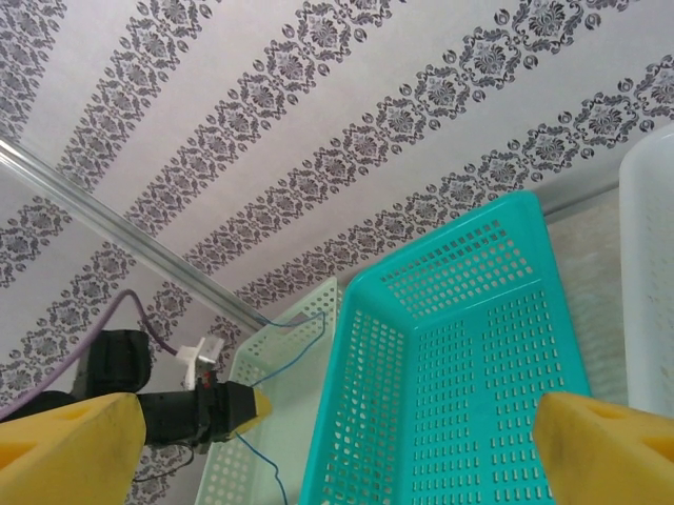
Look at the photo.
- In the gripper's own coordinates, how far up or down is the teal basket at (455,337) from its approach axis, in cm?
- down by 23.4 cm
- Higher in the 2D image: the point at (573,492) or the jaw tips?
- the jaw tips
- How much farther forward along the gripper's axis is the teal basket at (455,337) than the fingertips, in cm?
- 34.1 cm
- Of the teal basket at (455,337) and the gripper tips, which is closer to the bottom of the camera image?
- the gripper tips
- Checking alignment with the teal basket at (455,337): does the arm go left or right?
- right
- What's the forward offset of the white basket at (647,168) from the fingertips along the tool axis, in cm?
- 26.2 cm
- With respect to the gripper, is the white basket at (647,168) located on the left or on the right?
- right
